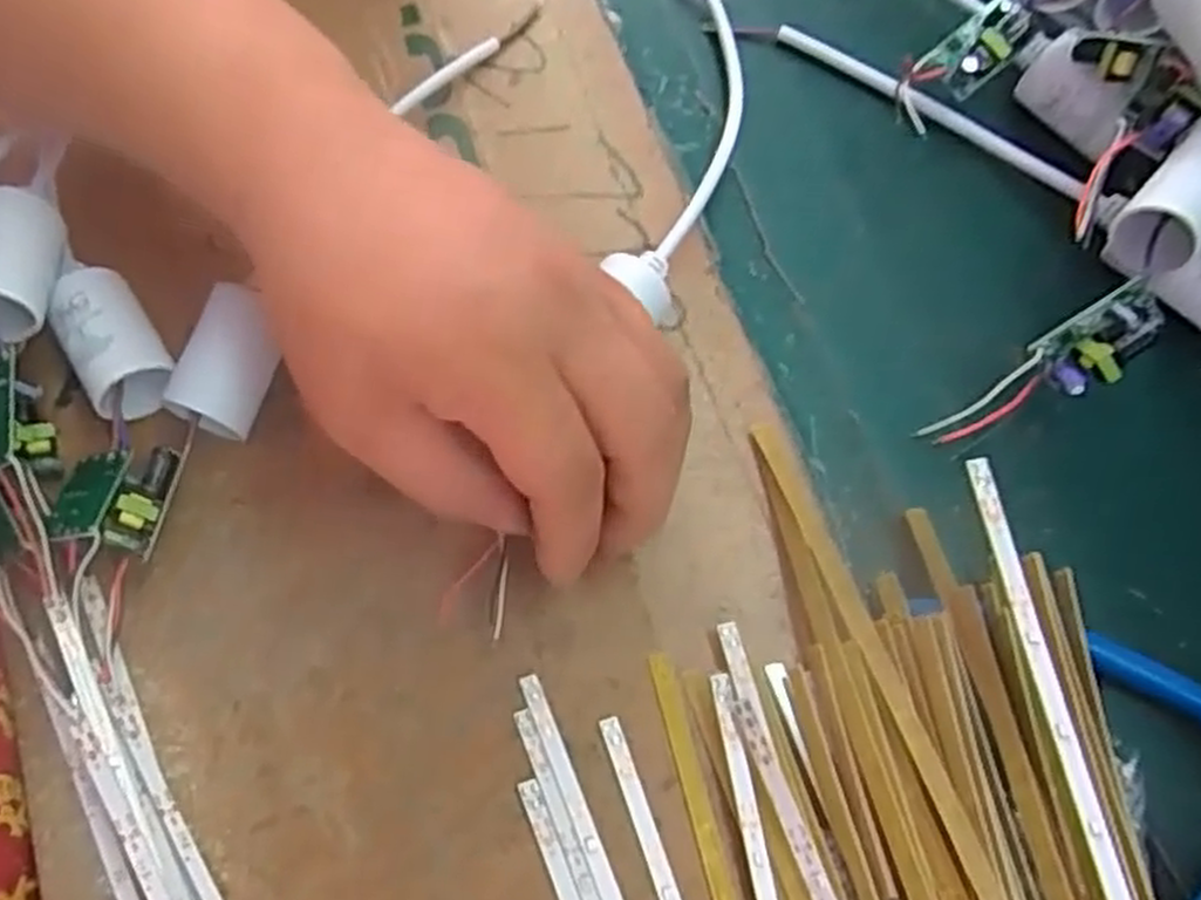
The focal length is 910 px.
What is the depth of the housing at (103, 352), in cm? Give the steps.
Opposite edges: (70, 268), (149, 416)
True size ≈ 5.5 cm
Apparent size = √((149 − 70)² + (416 − 268)²) = 168 px
Depth = focal length × true size / apparent size = 910 × 5.5 / 168 = 29.8 cm
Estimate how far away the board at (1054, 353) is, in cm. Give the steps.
Opposite edges: (914, 437), (1147, 281)
True size ≈ 9.1 cm
Apparent size = √((1147 − 914)² + (437 − 281)²) = 280 px
Depth = focal length × true size / apparent size = 910 × 9.1 / 280 = 29.6 cm
